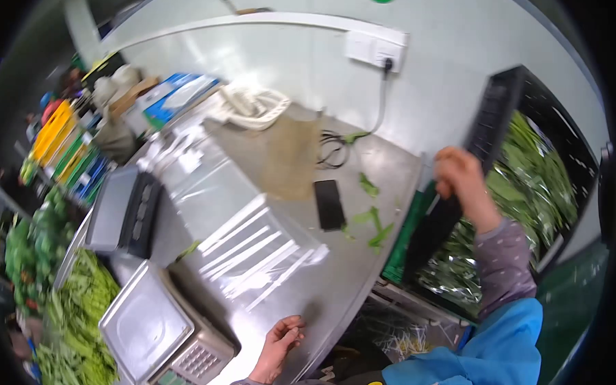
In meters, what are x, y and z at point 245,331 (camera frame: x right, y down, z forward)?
(-0.159, 0.368, 0.449)

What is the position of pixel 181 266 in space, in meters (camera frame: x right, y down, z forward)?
(-0.380, 0.227, 0.526)

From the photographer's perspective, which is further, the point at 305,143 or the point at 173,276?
the point at 305,143

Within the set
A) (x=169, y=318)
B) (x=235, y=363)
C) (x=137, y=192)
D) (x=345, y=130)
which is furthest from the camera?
(x=345, y=130)

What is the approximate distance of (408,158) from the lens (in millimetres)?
712

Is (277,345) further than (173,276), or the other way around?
(173,276)

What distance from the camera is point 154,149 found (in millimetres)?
748

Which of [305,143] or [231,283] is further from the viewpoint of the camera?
[305,143]

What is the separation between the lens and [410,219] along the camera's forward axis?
2.549ft

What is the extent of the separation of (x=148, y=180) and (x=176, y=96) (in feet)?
2.183

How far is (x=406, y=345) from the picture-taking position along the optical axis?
3.177ft

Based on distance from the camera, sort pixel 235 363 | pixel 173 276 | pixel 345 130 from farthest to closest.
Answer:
1. pixel 345 130
2. pixel 173 276
3. pixel 235 363

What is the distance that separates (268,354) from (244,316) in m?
0.206

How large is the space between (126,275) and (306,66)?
3.415ft

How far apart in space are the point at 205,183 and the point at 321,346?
62.8 cm

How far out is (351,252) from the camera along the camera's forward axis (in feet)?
1.819

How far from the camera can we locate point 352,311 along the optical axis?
0.452 m

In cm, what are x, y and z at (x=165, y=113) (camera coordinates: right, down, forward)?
(-80.3, -46.2, 93.1)

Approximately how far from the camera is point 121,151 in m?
1.566

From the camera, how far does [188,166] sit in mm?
714

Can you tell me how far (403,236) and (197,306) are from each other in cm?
77.0

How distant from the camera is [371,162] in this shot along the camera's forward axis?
774 mm

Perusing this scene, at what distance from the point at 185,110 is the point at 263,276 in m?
0.890
